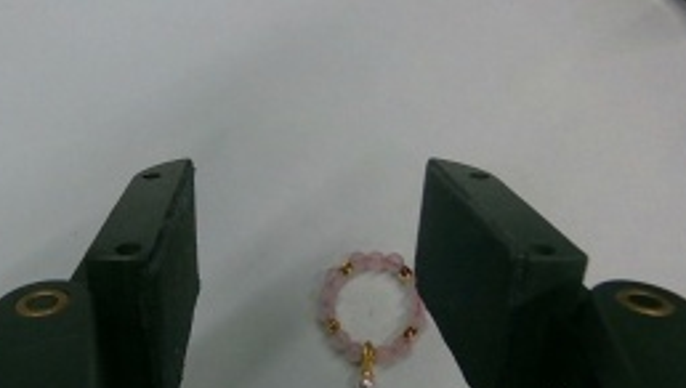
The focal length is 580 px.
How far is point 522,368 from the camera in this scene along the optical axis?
0.268 ft

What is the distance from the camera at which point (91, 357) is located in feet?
0.200

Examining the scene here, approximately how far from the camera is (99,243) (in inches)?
3.07

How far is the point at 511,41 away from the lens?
6.59 inches

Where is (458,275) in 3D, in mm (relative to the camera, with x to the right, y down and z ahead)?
(18, 13, 94)

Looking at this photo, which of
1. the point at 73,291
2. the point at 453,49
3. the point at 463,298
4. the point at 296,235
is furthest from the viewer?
the point at 453,49

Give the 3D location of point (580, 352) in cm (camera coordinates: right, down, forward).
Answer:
(3.0, 2.0, 7.7)

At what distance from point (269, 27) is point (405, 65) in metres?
0.038

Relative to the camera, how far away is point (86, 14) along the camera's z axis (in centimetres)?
15.5

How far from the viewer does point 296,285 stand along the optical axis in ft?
0.460

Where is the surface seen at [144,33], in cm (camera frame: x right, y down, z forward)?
(-5.4, -4.4, 15.5)

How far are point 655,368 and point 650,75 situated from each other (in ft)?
0.409

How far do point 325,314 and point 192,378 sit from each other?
0.115 feet

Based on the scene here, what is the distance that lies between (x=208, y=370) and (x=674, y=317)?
96 mm

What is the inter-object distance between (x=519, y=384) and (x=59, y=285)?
0.065 m

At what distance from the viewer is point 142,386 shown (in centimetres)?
7.7

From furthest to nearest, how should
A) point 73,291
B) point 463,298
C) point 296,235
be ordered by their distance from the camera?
1. point 296,235
2. point 463,298
3. point 73,291

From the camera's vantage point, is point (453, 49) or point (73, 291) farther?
point (453, 49)

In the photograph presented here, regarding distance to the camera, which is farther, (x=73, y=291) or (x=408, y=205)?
(x=408, y=205)

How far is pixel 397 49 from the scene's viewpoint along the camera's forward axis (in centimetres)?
16.3

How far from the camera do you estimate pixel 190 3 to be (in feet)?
0.523

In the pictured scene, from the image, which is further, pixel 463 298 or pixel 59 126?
pixel 59 126

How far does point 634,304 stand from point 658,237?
0.089m
